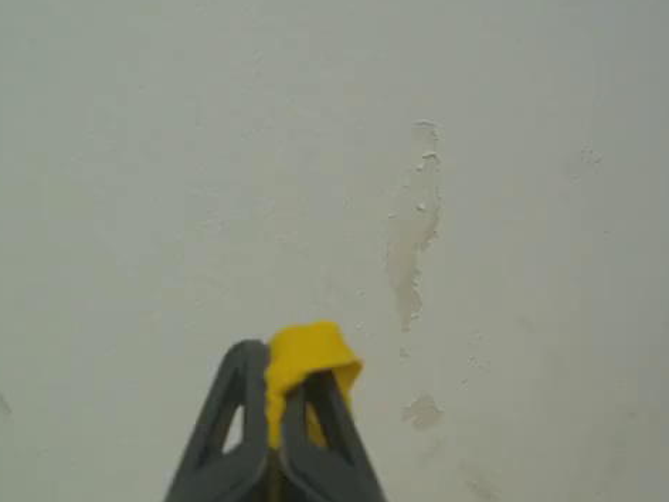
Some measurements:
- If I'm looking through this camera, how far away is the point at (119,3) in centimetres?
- 30.8 centimeters.
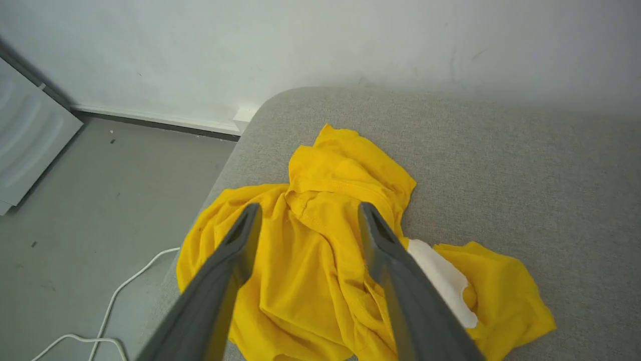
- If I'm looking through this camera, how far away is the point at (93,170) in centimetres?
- 98.9 centimeters.
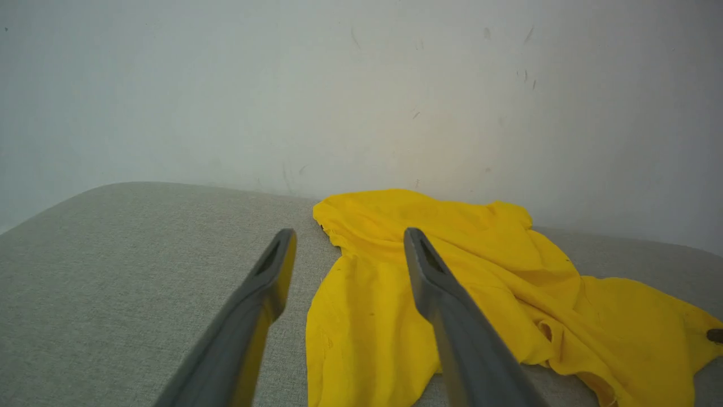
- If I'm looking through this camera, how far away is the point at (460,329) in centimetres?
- 6.5 centimeters.
